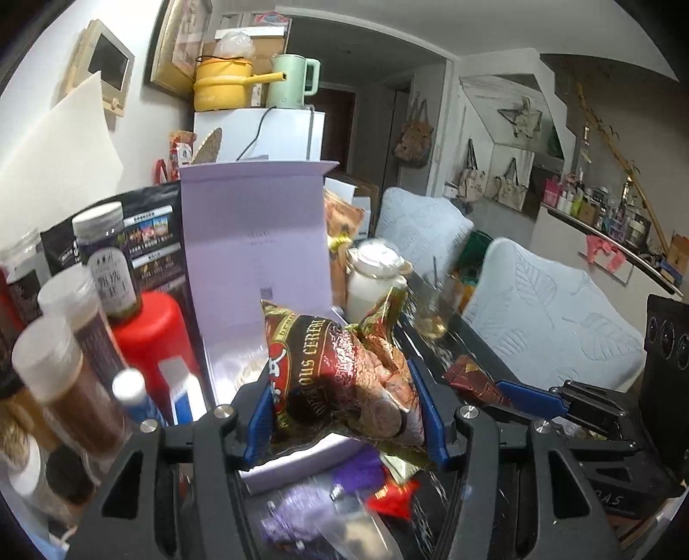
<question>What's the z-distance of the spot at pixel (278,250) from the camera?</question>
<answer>Approx. 15.1 inches</answer>
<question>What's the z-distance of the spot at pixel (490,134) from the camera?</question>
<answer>Approx. 69.0 inches</answer>
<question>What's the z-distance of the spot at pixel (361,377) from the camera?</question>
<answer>Approx. 3.3 inches</answer>
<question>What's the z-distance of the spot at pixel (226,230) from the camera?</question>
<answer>Approx. 13.4 inches</answer>
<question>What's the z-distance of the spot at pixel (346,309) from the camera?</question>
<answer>Approx. 19.0 inches</answer>
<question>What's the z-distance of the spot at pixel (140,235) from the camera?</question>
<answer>Approx. 10.2 inches</answer>
